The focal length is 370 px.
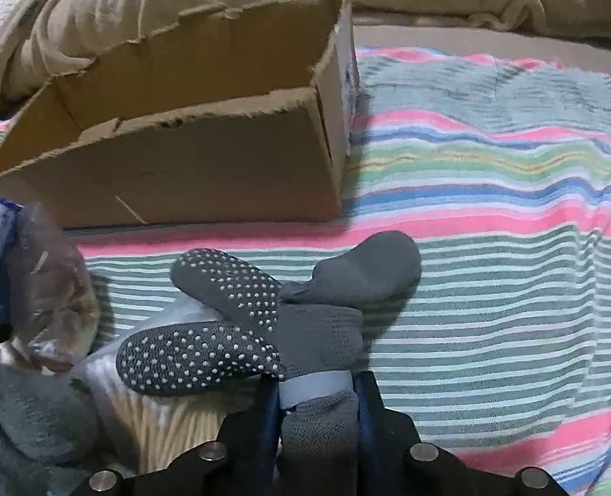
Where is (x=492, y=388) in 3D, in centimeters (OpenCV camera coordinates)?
(6.6, 4.8, 11.0)

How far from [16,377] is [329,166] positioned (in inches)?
5.27

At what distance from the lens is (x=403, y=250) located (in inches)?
5.26

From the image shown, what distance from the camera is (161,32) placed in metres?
0.21

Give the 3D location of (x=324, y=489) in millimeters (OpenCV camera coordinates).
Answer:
(5, 62, 81)

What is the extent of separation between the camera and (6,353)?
117 millimetres

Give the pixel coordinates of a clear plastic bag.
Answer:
(48, 290)

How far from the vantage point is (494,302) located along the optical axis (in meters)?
0.12

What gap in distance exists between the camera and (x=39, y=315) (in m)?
0.13

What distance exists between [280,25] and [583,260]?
205 mm

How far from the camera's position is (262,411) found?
0.294ft

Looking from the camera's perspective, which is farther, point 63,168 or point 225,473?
point 63,168

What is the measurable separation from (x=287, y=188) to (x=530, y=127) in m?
0.16

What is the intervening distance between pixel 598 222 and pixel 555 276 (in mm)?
44

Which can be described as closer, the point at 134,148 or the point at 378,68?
the point at 134,148

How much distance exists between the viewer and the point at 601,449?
0.293ft

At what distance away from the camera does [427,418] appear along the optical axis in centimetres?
11.3

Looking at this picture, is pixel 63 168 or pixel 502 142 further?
pixel 502 142
